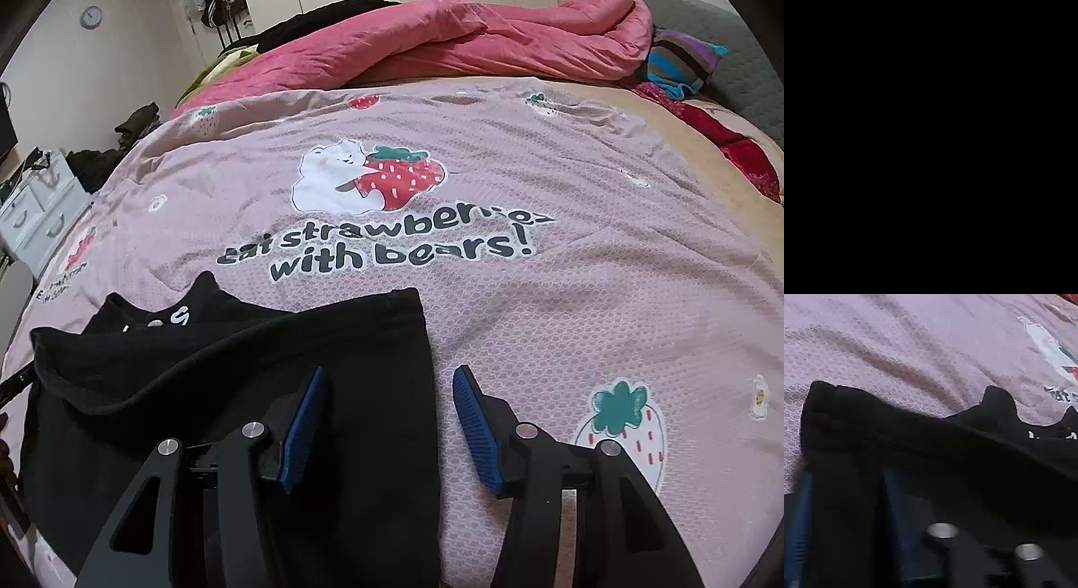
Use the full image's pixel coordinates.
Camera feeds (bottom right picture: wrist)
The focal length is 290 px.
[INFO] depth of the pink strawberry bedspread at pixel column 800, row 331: 7.1 inches
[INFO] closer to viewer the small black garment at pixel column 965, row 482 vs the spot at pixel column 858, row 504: The spot at pixel column 858, row 504
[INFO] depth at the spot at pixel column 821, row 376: 6.7 inches
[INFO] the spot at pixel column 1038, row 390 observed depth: 12.5 inches
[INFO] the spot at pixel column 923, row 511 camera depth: 3.8 inches
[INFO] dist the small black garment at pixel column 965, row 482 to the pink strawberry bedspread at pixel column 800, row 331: 6.0 inches
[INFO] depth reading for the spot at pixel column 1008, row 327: 15.0 inches
